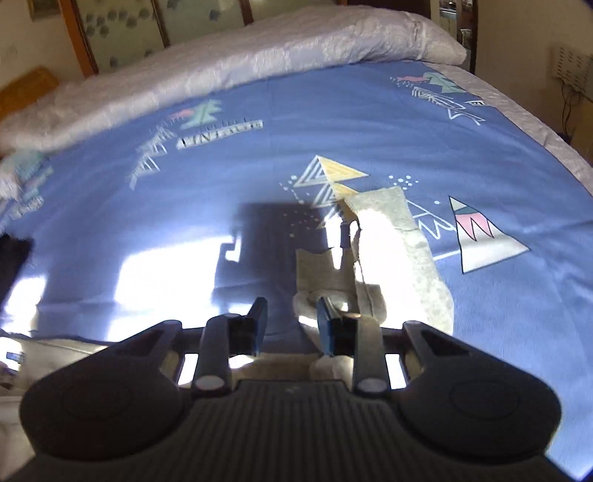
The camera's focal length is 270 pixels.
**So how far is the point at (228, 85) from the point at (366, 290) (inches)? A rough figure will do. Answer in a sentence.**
The direct distance between the point at (228, 85) and the point at (366, 290) works out to 28 in.

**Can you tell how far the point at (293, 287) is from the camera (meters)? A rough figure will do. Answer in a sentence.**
The estimated depth of the point at (293, 287) from the camera is 0.25 m.

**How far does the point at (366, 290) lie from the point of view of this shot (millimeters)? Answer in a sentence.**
The point at (366, 290) lies at roughly 200 mm from the camera.

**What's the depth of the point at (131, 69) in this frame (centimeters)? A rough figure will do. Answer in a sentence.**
From the viewpoint of this photo, the point at (131, 69) is 109 cm away.

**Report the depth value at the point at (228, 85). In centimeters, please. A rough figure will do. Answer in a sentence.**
The point at (228, 85) is at a depth of 68 cm.

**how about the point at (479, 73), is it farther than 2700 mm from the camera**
No.

